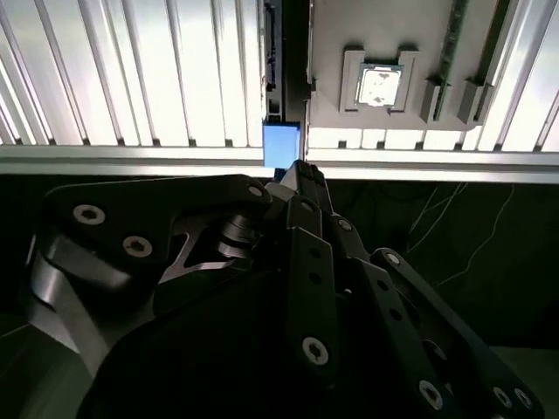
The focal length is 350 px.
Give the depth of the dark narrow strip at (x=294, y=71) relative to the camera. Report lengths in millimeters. 177 mm
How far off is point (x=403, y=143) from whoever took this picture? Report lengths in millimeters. 358 mm
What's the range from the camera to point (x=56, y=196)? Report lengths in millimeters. 73 mm
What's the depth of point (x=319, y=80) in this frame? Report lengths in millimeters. 319 mm
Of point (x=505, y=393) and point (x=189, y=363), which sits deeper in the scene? point (x=505, y=393)
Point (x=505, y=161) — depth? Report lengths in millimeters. 363 mm
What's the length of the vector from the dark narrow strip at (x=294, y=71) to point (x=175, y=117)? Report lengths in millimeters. 215 mm
